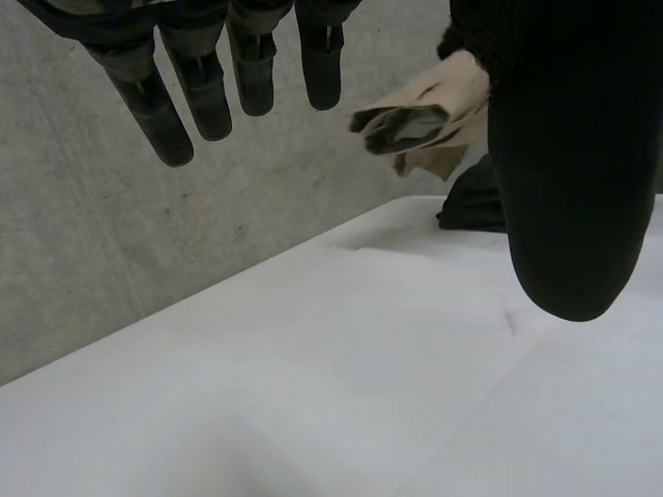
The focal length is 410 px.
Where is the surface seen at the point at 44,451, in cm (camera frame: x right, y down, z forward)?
(-28.1, 19.5, 39.2)

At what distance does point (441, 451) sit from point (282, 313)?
1.015 feet

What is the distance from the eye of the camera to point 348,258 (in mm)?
690

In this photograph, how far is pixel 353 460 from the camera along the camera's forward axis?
0.955 ft

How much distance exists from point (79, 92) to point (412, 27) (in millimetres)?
764

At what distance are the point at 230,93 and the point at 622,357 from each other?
0.68m

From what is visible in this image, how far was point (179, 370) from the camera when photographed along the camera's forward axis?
1.552 ft

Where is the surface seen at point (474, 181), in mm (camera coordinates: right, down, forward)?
(232, -114, 660)

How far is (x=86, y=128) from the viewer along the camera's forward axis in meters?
0.59

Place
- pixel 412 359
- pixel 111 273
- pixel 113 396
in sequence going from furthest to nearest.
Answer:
pixel 111 273
pixel 113 396
pixel 412 359

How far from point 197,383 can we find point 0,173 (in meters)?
0.40

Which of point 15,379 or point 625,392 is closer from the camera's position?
point 625,392

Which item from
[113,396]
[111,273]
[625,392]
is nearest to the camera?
[625,392]

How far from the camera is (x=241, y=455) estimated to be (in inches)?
12.67

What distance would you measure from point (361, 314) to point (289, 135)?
1.508 ft

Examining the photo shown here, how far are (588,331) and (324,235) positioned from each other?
1.874 feet

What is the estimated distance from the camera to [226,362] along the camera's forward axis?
46.1cm

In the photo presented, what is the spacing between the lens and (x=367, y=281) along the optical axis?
581 millimetres

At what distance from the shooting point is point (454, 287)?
0.50 metres

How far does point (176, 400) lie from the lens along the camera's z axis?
0.42 m

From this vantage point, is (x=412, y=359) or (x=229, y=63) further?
(x=229, y=63)

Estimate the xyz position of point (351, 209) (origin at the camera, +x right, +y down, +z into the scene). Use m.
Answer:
(0.044, -0.097, 0.933)

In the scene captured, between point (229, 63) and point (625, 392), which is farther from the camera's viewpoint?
point (229, 63)
